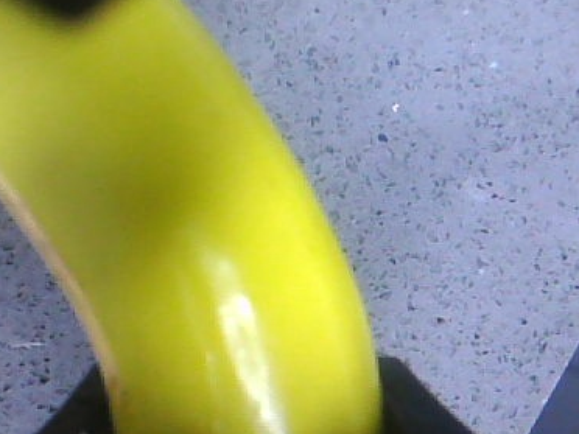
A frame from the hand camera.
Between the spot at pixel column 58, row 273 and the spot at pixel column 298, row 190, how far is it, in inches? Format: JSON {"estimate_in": 1.2}
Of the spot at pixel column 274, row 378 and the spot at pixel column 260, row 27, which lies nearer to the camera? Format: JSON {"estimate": "spot at pixel column 274, row 378"}
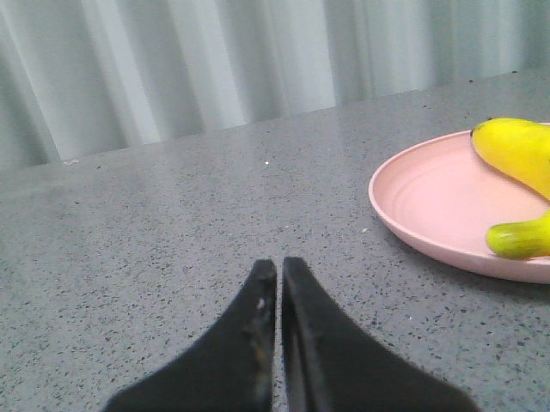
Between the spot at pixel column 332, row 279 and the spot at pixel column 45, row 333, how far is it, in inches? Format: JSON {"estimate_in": 7.3}
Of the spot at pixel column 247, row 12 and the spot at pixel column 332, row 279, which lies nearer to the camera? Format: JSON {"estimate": "spot at pixel column 332, row 279"}
